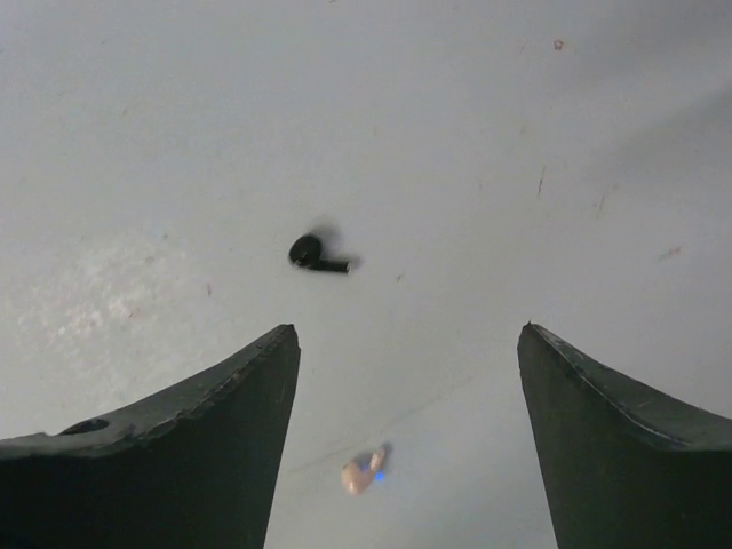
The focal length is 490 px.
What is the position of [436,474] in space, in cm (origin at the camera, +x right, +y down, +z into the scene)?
(4.0, 11.4, 27.7)

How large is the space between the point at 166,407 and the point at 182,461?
0.014m

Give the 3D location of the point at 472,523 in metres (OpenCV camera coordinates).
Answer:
(0.063, 0.145, 0.281)

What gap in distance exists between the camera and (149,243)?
27.9cm

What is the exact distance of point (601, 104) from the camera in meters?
0.201

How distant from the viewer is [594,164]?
0.209 metres

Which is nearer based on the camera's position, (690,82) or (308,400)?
(690,82)

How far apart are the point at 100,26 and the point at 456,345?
0.772 ft

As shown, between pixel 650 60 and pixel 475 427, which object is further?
pixel 475 427

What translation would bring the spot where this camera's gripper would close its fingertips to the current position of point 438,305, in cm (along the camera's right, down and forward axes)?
(2.4, -0.2, 9.8)

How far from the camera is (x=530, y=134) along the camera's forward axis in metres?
0.212

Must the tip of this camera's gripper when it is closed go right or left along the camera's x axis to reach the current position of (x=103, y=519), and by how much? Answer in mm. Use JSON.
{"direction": "left", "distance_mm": 44}

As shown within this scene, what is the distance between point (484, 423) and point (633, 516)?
0.644 feet

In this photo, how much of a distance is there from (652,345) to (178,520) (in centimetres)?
22.3

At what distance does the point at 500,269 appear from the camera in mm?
233

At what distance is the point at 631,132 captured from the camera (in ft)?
0.660

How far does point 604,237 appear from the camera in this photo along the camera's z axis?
0.216 metres

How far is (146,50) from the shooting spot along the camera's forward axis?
0.809 feet

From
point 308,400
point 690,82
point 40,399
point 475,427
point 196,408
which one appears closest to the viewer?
point 196,408

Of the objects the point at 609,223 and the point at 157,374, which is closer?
the point at 609,223

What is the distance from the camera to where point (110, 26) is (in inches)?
9.76

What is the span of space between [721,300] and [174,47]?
283 millimetres

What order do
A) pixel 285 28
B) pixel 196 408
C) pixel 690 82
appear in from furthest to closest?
pixel 285 28, pixel 690 82, pixel 196 408

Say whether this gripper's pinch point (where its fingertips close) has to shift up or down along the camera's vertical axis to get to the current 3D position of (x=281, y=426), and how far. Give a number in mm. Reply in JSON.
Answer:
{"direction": "down", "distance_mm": 22}

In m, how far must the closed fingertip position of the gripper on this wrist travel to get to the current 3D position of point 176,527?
0.087

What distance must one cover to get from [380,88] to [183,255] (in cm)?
13.9

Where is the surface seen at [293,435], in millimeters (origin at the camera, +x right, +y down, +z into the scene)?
(-42, 95, 294)
